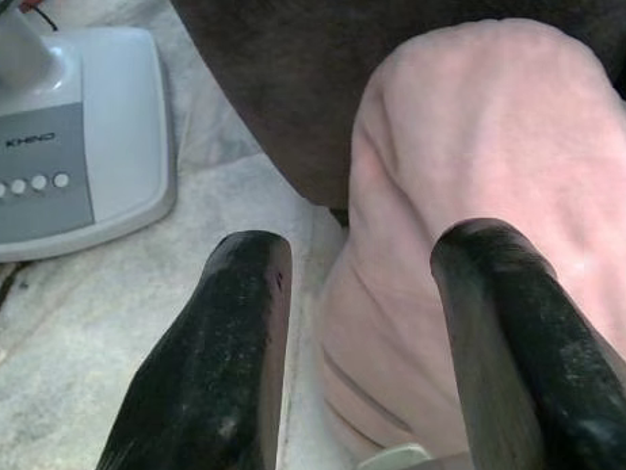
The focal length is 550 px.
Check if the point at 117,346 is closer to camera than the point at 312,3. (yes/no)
No

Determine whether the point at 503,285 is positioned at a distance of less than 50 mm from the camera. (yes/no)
No

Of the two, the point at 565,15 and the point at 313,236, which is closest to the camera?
point at 565,15

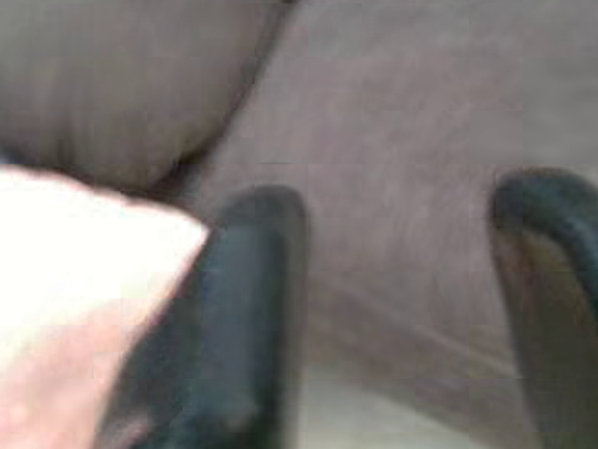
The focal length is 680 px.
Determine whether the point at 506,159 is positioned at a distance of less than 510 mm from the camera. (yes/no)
Yes

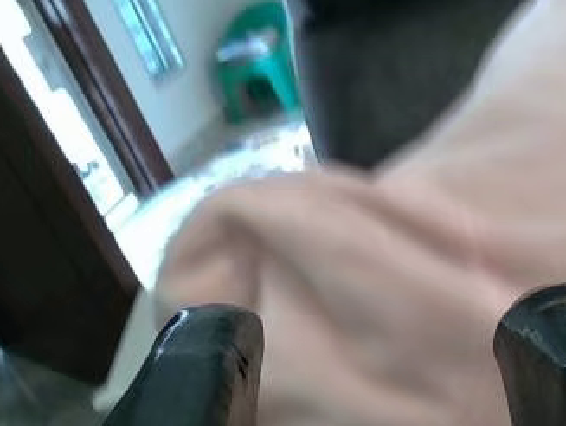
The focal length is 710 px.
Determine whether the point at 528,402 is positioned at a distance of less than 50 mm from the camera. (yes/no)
No

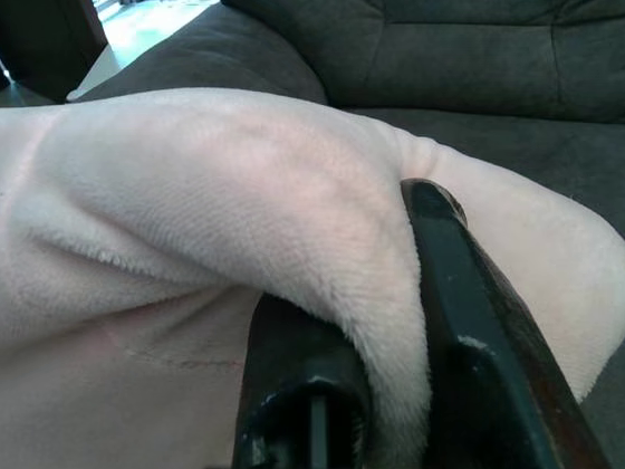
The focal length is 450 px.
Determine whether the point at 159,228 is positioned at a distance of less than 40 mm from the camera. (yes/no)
No

